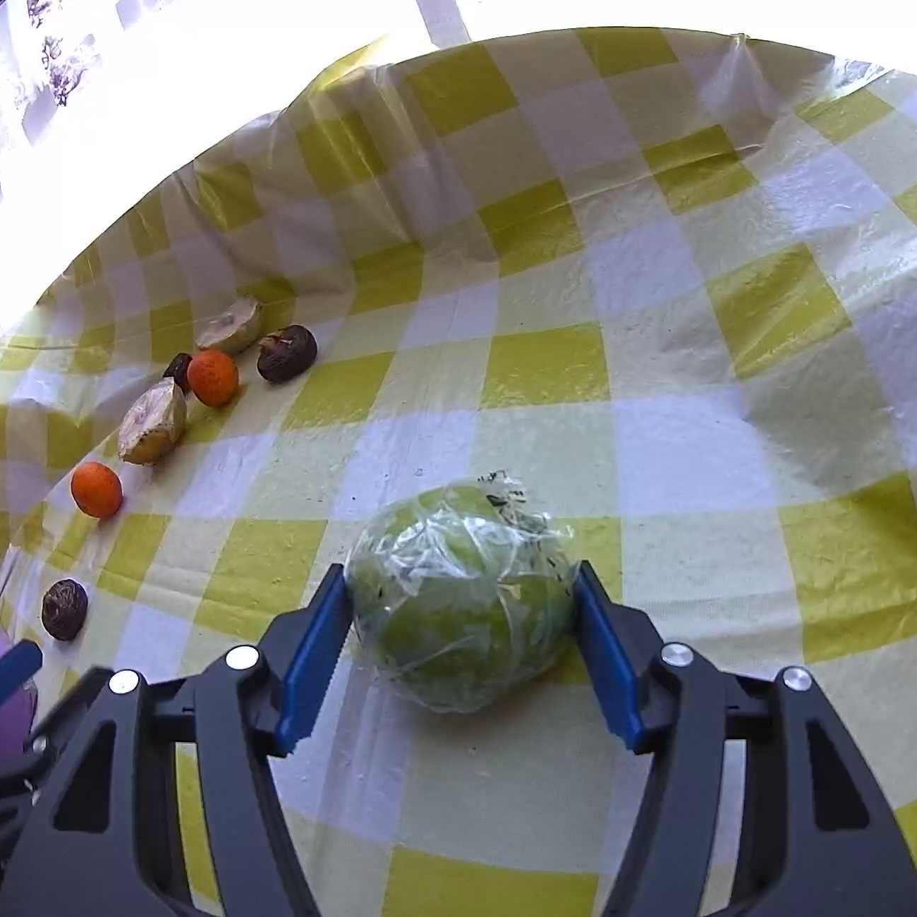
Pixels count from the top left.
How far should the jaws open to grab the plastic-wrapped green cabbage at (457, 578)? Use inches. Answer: Approximately 2.2 in.
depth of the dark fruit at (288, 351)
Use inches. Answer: It's roughly 9.8 in from the lens.
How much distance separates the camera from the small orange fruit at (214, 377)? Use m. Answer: I'd estimate 0.250 m.
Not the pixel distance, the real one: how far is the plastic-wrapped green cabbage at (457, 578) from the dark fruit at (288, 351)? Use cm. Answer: The distance is about 21.4 cm.
